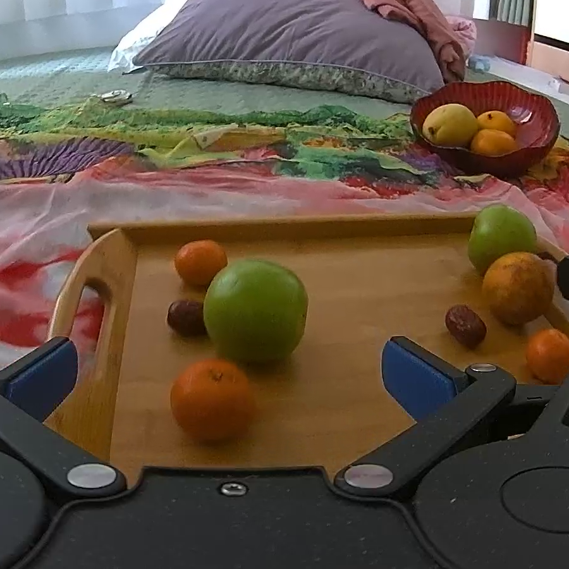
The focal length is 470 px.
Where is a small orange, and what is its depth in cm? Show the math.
Position in the image: (198, 262)
Endpoints: (182, 279), (216, 242)
Span in the image = sqrt((216 - 182)**2 + (279 - 242)**2) = 50 px
Physical span ~ 3.4 cm
Depth = focal length * physical span / span in the image = 470 * 3.4 / 50 = 32.0 cm
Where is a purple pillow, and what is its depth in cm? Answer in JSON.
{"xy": [247, 28], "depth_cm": 94.1}
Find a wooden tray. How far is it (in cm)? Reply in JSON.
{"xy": [377, 275], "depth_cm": 34.0}
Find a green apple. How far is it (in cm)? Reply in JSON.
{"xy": [504, 230], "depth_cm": 30.7}
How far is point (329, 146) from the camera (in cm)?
58.0
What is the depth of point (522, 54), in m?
1.565
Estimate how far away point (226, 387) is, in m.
0.209
